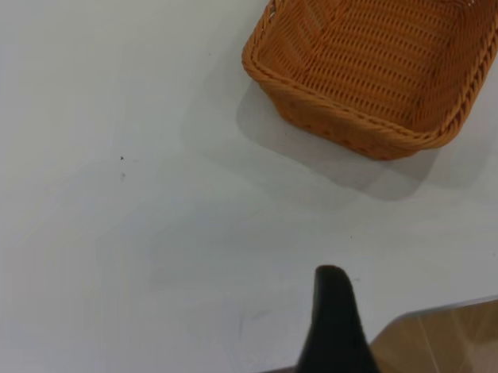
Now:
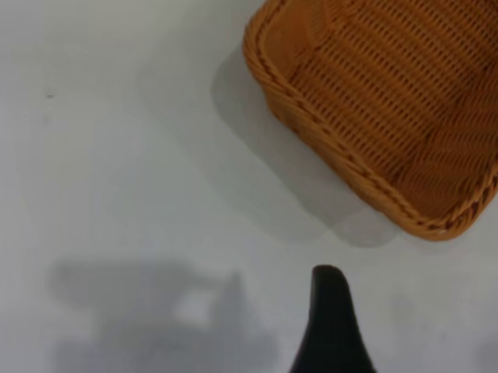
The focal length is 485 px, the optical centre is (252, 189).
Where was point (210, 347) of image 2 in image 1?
[293, 305]
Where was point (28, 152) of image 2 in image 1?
[117, 200]
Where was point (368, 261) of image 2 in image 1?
[405, 207]
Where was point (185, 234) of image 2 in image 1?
[247, 226]
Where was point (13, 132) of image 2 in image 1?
[104, 190]
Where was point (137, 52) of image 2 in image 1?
[177, 114]
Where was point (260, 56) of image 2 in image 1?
[258, 66]
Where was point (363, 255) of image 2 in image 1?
[399, 204]
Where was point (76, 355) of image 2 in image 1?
[187, 336]
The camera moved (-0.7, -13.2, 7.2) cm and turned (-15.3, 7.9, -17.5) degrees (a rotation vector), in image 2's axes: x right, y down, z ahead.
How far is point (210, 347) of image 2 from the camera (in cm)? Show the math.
Same point in image 1: (293, 305)
Lens distortion: small
Without the rotation = (293, 305) rotated by (15.3, -7.9, 17.5) degrees = (210, 172)
Disparity in y = 172 - 347 = -175 px
Pixels from centre = 172 - 189 = -17 px
Depth = (focal length * move down - pixels from centre * move ahead) / disparity = (485 * (-13.2) - (-17) * 7.2) / (-175) = (-6402 - (-122.4)) / (-175) = -6279.6 / (-175) = 35.9 cm
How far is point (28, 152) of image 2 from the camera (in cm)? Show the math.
Same point in image 1: (117, 200)
Lens distortion: small
Without the rotation = (117, 200) rotated by (15.3, -7.9, 17.5) degrees = (59, 10)
Disparity in y = 10 - 152 = -142 px
Pixels from centre = 10 - 189 = -179 px
Depth = (focal length * move down - pixels from centre * move ahead) / disparity = (485 * (-13.2) - (-179) * 7.2) / (-142) = (-6402 - (-1288.8)) / (-142) = -5113.2 / (-142) = 36.0 cm
